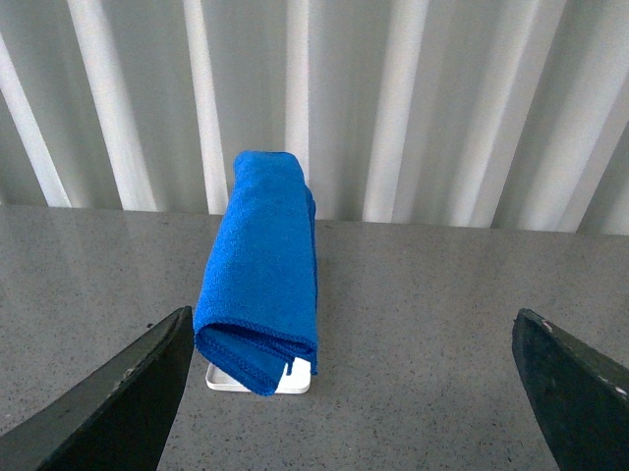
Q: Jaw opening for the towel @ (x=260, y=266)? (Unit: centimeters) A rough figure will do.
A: 10 centimeters.
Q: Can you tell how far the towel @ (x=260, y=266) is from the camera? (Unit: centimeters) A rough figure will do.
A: 32 centimeters.
